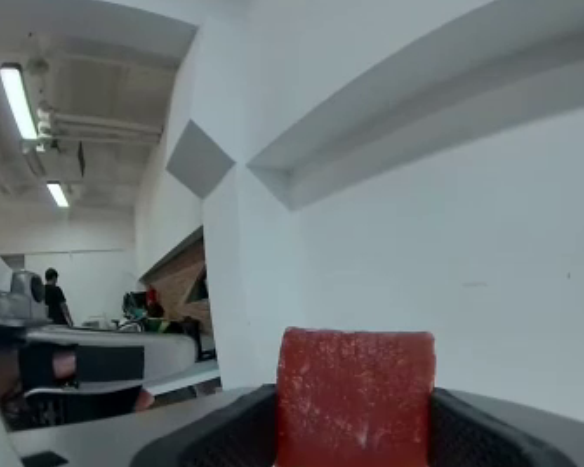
Operator: How far is pixel (x=409, y=462) located from pixel (x=398, y=447)? (in millimetres) Answer in a sentence.
Robot: The Euclidean distance from pixel (x=409, y=462) to pixel (x=398, y=447) measures 8 millimetres.
Operator: Where along the depth axis is pixel (x=409, y=462), counting from the camera? (in millimetres) Answer in a sentence.
Robot: The depth of pixel (x=409, y=462) is 67 millimetres.
Operator: Is pixel (x=315, y=455) less than 41 millimetres out from the lens?
Robot: nope
Operator: Which one is deeper in the image, pixel (x=148, y=285) or pixel (x=398, y=447)? Answer in a sentence.
Robot: Out of pixel (x=398, y=447) and pixel (x=148, y=285), the one further from the camera is pixel (x=148, y=285).
Operator: What's the as-the-crow-flies distance from pixel (x=463, y=459) to pixel (x=404, y=290)? (in millimetres) Answer in a sentence.
Robot: The distance from pixel (x=463, y=459) to pixel (x=404, y=290) is 535 millimetres.
Operator: Could you estimate how far pixel (x=404, y=290) is from the camera? (in millimetres) Answer in a sentence.
Robot: From the look of it, pixel (x=404, y=290) is 542 millimetres from the camera.
Operator: I want the one farther from the camera, pixel (x=463, y=459) or pixel (x=249, y=403). Answer in a sentence.
Robot: Of the two, pixel (x=463, y=459) and pixel (x=249, y=403), the farther is pixel (x=249, y=403).
Operator: If I drew a straight line from pixel (x=148, y=285) to pixel (x=249, y=403), how long would it be? (in millimetres) Answer in a sentence.
Robot: In the real scene, pixel (x=148, y=285) and pixel (x=249, y=403) are separated by 5029 millimetres, point to point.
